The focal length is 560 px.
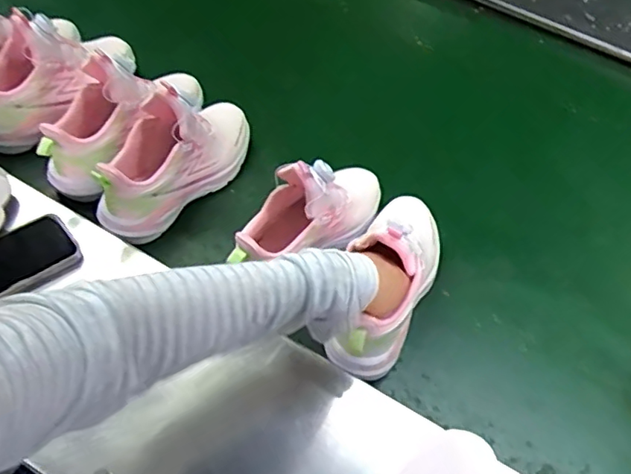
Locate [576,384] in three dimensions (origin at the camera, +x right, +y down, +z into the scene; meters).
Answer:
(0.302, 0.170, 0.646)

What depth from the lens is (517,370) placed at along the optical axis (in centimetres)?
65.0

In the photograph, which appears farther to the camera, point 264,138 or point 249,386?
point 264,138

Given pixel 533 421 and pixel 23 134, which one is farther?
pixel 23 134

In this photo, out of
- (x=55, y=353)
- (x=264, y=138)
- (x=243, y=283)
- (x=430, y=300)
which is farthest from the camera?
(x=264, y=138)

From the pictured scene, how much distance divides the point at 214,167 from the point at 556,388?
0.493m

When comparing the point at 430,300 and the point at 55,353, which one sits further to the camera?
the point at 430,300

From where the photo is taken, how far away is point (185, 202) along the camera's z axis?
27.73 inches

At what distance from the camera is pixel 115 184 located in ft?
2.060

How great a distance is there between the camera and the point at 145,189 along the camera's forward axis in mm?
647

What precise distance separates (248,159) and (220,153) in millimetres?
45

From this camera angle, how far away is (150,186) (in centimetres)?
64.6

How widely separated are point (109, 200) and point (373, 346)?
338 millimetres

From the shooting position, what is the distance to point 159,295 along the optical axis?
41.7cm

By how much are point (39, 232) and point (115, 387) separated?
30.5cm

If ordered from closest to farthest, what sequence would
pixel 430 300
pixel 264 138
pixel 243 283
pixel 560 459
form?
pixel 243 283
pixel 560 459
pixel 430 300
pixel 264 138

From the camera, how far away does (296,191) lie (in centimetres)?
66.2

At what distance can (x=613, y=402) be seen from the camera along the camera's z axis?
631 millimetres

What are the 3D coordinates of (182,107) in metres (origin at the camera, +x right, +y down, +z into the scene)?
(-0.150, -0.146, 0.640)

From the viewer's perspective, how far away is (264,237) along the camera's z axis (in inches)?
28.52

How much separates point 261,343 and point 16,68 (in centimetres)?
47.8

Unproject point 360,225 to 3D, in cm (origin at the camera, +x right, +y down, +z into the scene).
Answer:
(5.7, -1.5, 71.2)

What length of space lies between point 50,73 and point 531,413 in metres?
0.717
